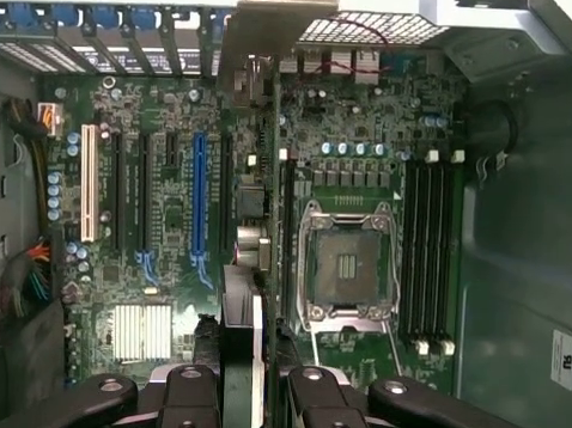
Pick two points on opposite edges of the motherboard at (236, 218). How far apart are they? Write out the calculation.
Physical size ≈ 31.5 cm
Edges: (48, 214), (457, 224)
Apparent size = √((457 - 48)² + (224 - 214)²) = 409 px
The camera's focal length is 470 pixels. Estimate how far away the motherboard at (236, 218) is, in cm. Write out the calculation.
Distance from the camera = focal length · physical size / apparent size = 470 · 31.5 / 409 = 36.2 cm
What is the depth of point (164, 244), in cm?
36.1
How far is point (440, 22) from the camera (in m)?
0.225
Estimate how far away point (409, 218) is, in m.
0.365
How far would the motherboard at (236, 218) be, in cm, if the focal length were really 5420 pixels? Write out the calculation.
Distance from the camera = focal length · physical size / apparent size = 5420 · 31.5 / 409 = 417.4 cm
